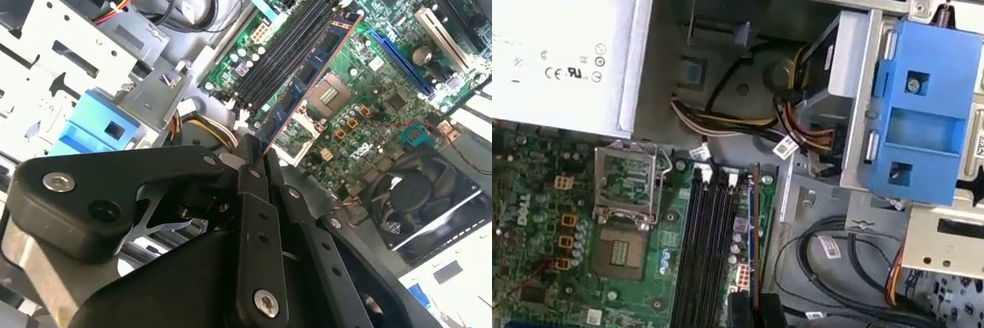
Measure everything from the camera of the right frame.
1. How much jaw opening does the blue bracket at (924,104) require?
4.6 centimetres.
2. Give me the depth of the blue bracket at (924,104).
20.6 centimetres.
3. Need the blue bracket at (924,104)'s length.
8.2 centimetres.
